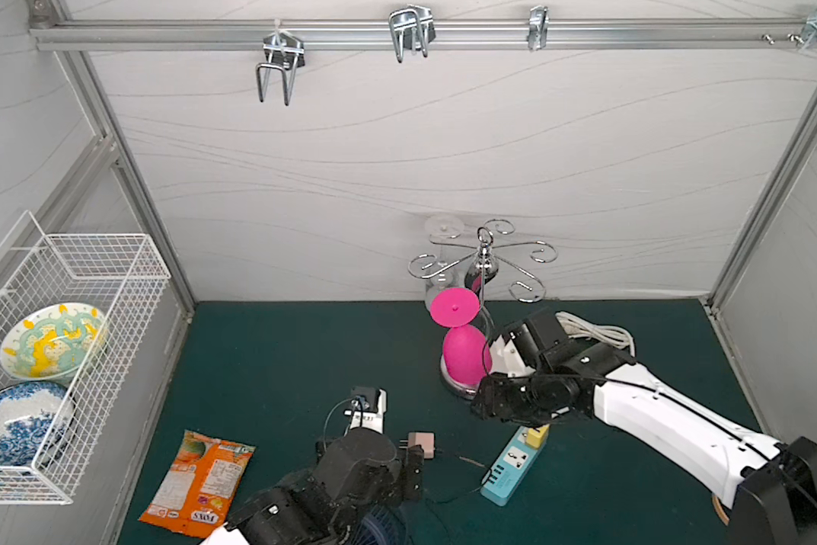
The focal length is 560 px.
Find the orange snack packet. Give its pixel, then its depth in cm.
(202, 479), 93.5 cm
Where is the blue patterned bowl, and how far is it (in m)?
(16, 424), 0.642 m
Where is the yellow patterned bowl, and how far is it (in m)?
(51, 342), 0.715 m
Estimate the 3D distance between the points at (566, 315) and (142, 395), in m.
0.88
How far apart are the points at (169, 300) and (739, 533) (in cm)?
115.7
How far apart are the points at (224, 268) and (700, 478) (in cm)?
101.0
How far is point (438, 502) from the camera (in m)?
0.93
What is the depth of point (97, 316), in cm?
71.2
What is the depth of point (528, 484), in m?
0.96
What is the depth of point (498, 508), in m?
0.94
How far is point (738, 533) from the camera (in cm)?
49.4
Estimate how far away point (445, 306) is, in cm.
85.2
